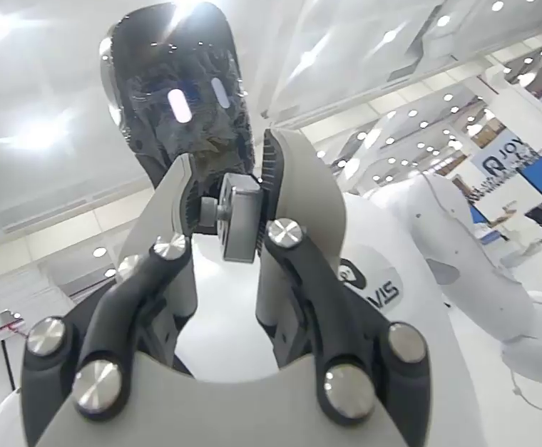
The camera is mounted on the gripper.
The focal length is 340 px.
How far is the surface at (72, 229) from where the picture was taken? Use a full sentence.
Measured from the camera, the surface at (72, 229) is 503.9 centimetres away.
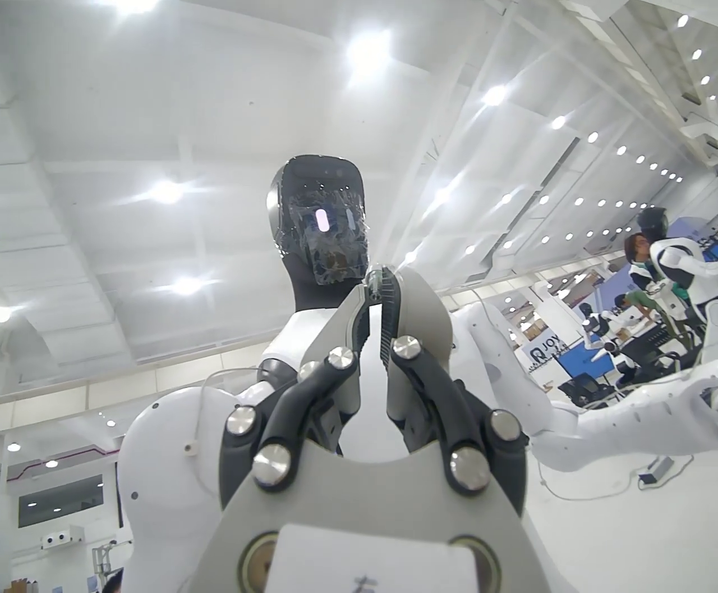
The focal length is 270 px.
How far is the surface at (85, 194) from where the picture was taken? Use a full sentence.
Measured from the camera, the surface at (85, 194) is 273.0 centimetres away.
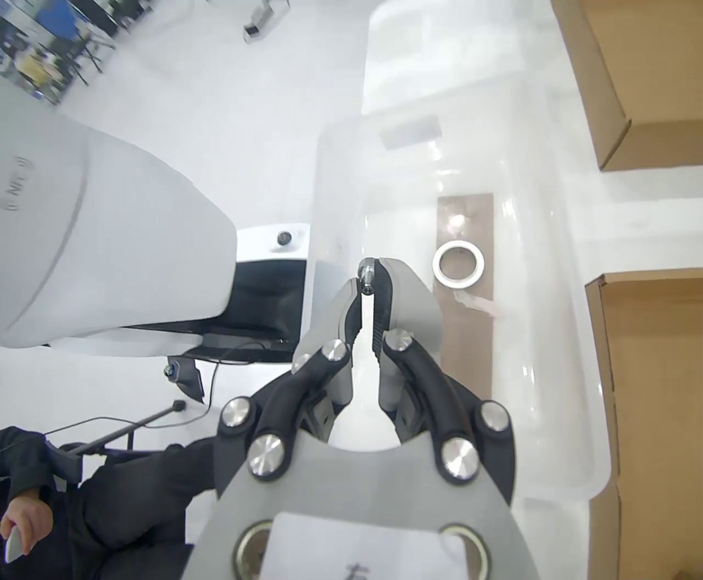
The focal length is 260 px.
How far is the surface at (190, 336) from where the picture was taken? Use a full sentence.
Measured from the camera, the surface at (190, 336) is 38.7 centimetres away.
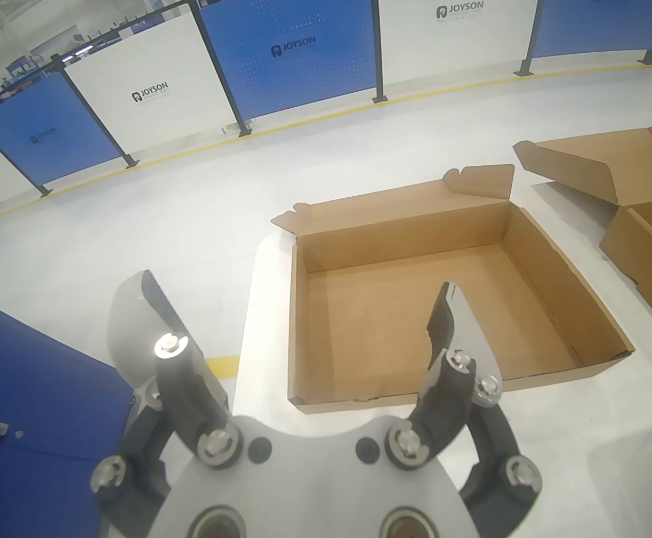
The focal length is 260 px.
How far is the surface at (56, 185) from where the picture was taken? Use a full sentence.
Measured from the camera, the surface at (56, 185) is 315.0 centimetres away.
